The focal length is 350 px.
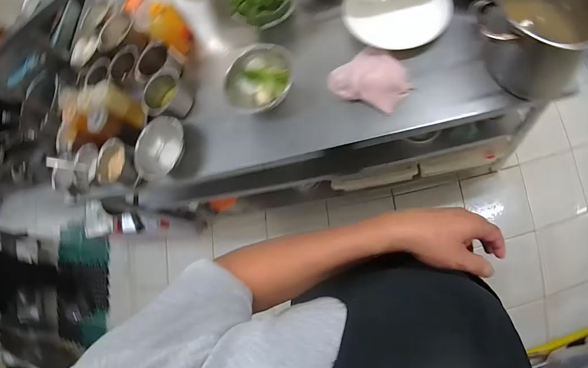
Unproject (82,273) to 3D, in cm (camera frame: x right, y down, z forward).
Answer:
(-131.6, 60.6, 187.8)

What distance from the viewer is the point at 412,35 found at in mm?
702

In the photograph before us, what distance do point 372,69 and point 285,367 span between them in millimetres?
654

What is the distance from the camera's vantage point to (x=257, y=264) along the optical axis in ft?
1.266

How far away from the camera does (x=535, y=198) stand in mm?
1236

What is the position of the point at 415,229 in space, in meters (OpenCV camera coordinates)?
(0.130, 0.052, 0.364)

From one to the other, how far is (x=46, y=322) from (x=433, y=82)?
2523mm

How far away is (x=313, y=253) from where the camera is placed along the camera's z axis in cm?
37.8

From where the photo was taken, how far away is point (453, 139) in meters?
1.007

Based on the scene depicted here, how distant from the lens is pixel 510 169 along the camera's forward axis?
1.332m

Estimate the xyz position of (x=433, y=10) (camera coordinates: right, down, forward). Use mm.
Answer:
(324, -384, 684)

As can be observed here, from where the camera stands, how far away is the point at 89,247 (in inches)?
75.16

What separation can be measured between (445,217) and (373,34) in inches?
20.38

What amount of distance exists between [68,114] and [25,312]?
6.204ft

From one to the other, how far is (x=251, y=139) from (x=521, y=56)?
2.044ft

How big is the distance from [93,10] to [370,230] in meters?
1.289

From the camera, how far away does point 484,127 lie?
973 millimetres

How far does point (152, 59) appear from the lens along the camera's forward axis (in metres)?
0.889
